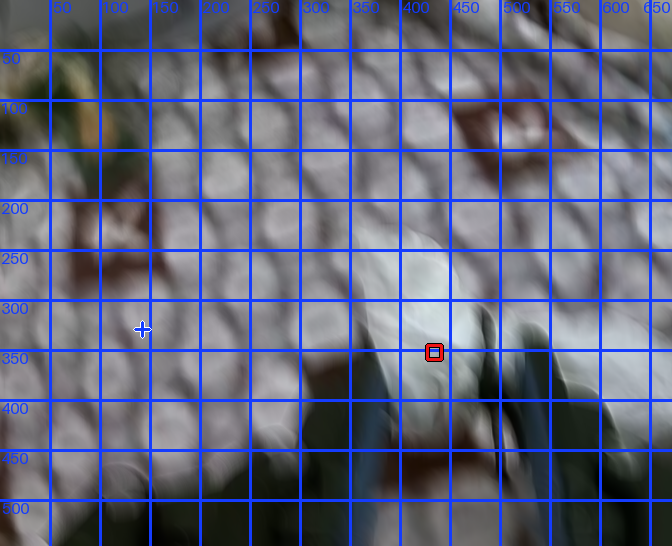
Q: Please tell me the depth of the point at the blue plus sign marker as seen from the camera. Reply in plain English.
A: The point at the blue plus sign marker lies at roughly 22.6 centimetres from the camera.
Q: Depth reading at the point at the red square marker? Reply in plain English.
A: The point at the red square marker has a depth from the camera of 10.6 centimetres.
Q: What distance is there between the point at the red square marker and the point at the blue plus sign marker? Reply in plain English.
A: The actual distance between the point at the red square marker and the point at the blue plus sign marker is close to 15.8 centimetres.
